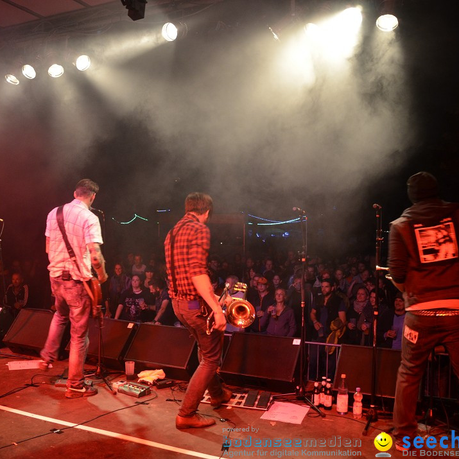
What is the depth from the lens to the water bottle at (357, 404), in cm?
394.9
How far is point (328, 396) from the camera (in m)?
4.125
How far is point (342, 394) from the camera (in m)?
4.051
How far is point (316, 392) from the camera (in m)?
4.180
